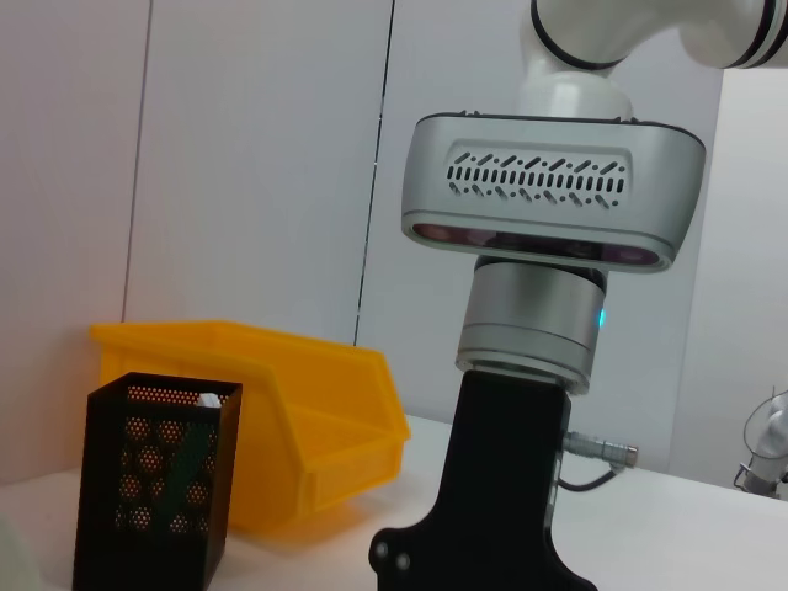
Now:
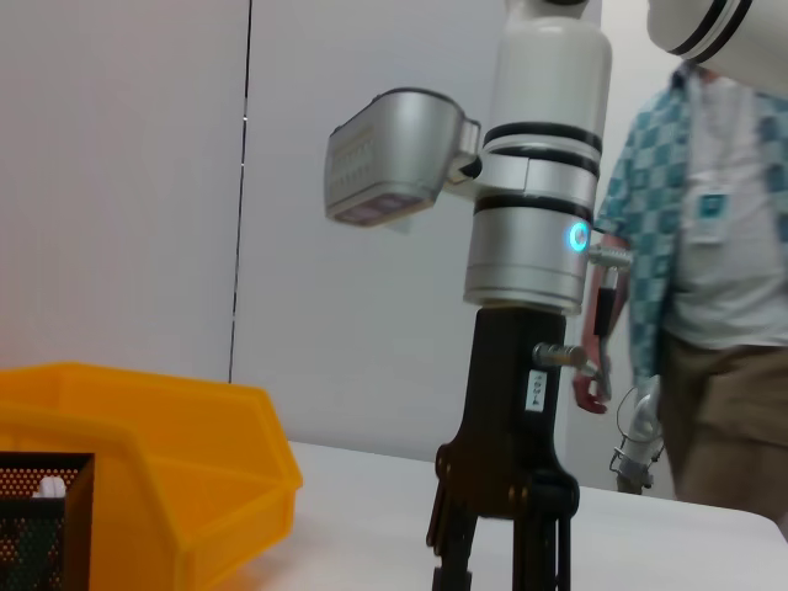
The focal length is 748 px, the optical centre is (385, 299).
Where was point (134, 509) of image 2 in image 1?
[270, 433]
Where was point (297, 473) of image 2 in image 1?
[406, 427]
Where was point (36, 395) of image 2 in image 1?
[194, 344]
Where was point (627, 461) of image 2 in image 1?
[753, 477]
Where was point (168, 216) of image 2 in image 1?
[309, 200]
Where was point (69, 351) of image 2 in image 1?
[222, 311]
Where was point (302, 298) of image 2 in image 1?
[424, 282]
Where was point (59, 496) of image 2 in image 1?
[216, 407]
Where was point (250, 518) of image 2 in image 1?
[363, 457]
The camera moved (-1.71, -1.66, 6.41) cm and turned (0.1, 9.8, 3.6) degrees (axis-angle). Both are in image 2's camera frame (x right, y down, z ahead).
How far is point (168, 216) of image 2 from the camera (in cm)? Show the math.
In image 1: (309, 200)
Lens distortion: small
Corrected for the turn = (309, 200) rotated by (-0.1, -9.8, -3.6) degrees = (170, 207)
Disparity in y = 207 − 216 = -9 px, too small to triangulate
Estimated depth ≈ 76.6 cm
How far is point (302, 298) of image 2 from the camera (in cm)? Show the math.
In image 1: (424, 282)
Lens distortion: small
Corrected for the turn = (424, 282) rotated by (-0.1, -9.8, -3.6) degrees = (295, 285)
Disparity in y = 285 − 298 = -13 px
Pixels from centre = 285 − 299 = -14 px
Depth = (focal length × move down − pixels from centre × move ahead) ÷ disparity = (748 × (-1.66) − (-14) × 6.41) ÷ (-13) = (-1241.68 − (-89.74)) ÷ (-13) = -1151.94 ÷ (-13) = 88.6 cm
